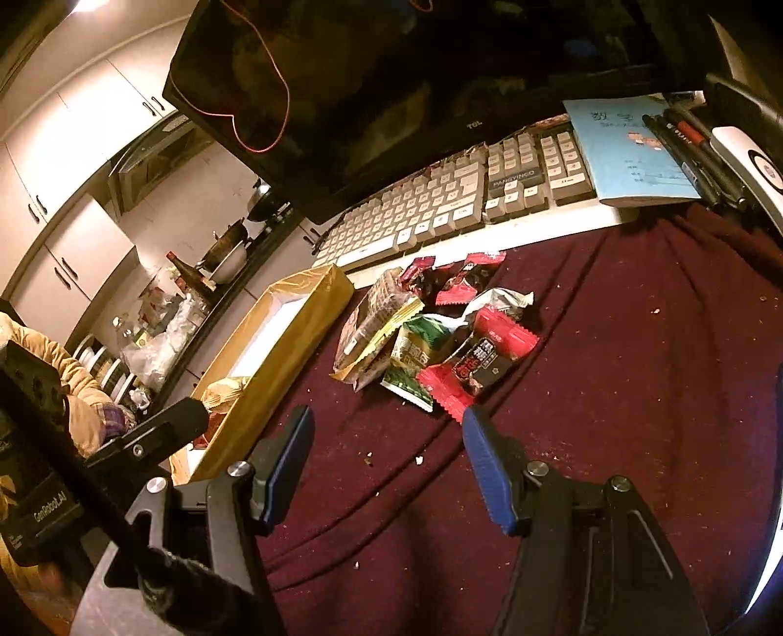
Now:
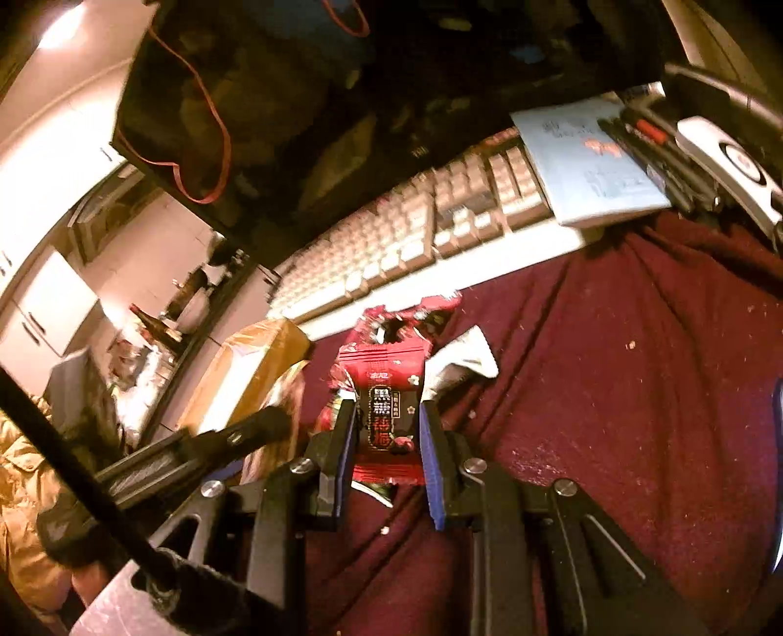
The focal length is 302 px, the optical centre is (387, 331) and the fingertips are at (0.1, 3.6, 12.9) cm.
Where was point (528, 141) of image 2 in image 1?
[577, 127]
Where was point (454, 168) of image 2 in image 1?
[507, 144]
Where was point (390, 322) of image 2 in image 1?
[437, 274]
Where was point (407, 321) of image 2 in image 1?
[457, 272]
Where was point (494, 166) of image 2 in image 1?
[544, 146]
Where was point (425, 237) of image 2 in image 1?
[475, 201]
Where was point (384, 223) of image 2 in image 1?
[437, 187]
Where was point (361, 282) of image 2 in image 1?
[411, 237]
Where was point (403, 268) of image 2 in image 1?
[453, 228]
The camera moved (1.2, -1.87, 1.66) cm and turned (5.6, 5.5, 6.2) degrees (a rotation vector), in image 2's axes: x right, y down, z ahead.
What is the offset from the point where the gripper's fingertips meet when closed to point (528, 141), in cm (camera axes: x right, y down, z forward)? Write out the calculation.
In image 1: (577, 127)
Lens distortion: too large to triangulate
Depth ≈ 19.1 cm
Right of the camera ≈ 11.6 cm
Down from the camera ≈ -15.5 cm
Offset = (right, down, depth) − fingertips = (11.6, -15.5, 19.1) − (0.1, 3.6, 12.9) = (11.5, -19.1, 6.2) cm
If I closed now, would that point be between the fingertips? no
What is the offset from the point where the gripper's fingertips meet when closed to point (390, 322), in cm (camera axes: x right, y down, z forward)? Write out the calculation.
In image 1: (437, 274)
Lens distortion: too large to triangulate
Depth ≈ 21.5 cm
Right of the camera = (x − centre x) × depth / focal length = (390 − 387) × 21.5 / 302 = 0.2 cm
Down from the camera = (y − centre y) × depth / focal length = (322 − 331) × 21.5 / 302 = -0.6 cm
Offset = (right, down, depth) − fingertips = (0.2, -0.6, 21.5) − (0.1, 3.6, 12.9) = (0.1, -4.2, 8.6) cm
If I closed now, would that point be between the fingertips? no
